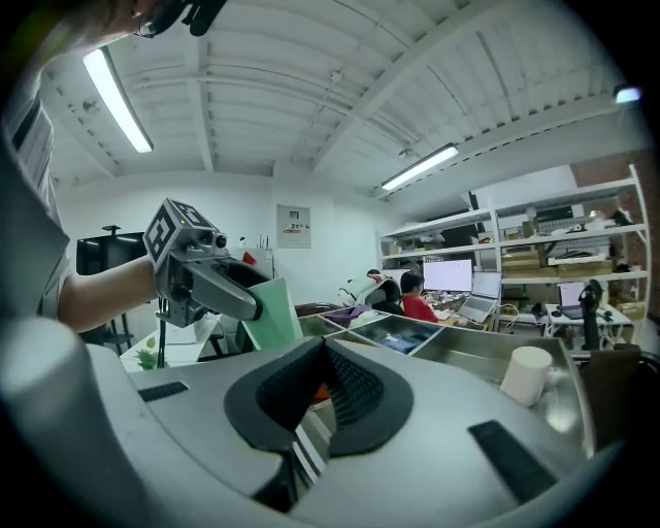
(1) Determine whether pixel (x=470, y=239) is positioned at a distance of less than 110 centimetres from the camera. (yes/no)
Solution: no
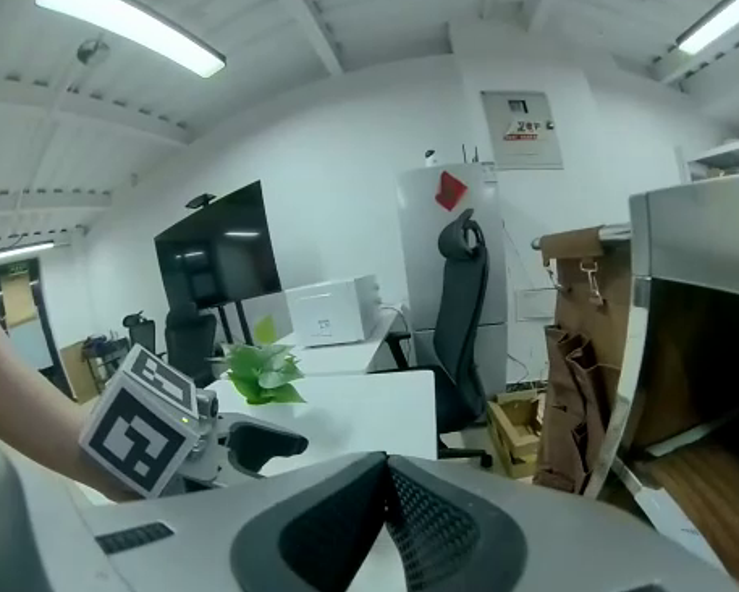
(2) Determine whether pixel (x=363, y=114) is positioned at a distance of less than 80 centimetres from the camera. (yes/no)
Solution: no
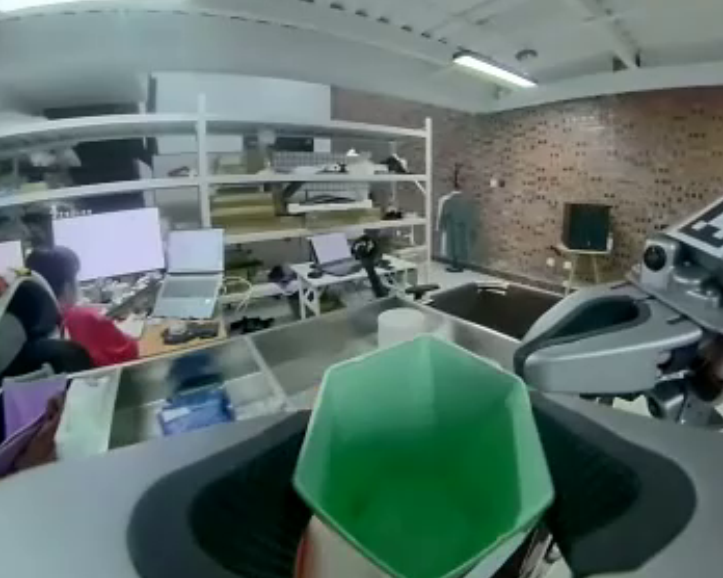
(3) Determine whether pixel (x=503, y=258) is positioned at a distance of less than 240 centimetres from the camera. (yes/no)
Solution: no
